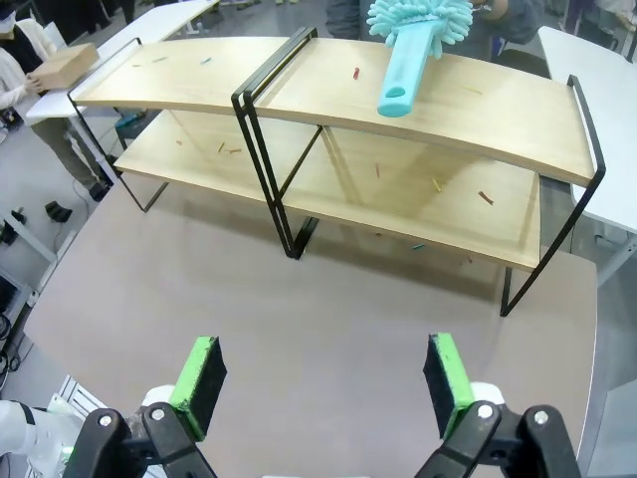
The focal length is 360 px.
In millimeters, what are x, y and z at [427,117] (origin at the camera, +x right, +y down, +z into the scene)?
(117, -139, 355)

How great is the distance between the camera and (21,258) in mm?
1905

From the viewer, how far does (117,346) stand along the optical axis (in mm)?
629

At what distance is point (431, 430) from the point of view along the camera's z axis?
48.8cm

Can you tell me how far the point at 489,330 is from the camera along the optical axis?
559 mm

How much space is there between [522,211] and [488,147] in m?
0.221

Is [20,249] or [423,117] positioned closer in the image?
[423,117]

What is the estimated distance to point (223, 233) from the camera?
0.743 m

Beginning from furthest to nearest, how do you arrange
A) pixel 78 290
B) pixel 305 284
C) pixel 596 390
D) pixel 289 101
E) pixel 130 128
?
pixel 130 128, pixel 596 390, pixel 78 290, pixel 305 284, pixel 289 101

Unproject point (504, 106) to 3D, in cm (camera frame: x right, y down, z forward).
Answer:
(21.6, -16.4, 35.7)

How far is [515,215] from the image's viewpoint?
19.08 inches

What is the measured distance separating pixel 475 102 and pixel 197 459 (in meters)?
0.420

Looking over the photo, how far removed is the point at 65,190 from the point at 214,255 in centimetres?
224.3

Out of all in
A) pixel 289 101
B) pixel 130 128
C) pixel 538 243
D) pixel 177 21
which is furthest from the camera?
pixel 130 128

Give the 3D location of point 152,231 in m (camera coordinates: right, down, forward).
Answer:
(-0.384, -0.036, 0.777)

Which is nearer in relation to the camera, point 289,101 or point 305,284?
point 289,101

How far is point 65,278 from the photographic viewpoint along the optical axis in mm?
742

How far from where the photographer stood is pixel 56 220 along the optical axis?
2.003 metres

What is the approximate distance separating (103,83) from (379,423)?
0.771 m

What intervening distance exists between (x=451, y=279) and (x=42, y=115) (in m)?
1.846

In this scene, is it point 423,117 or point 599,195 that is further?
point 599,195

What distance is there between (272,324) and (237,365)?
96 mm

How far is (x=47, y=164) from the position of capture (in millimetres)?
2444
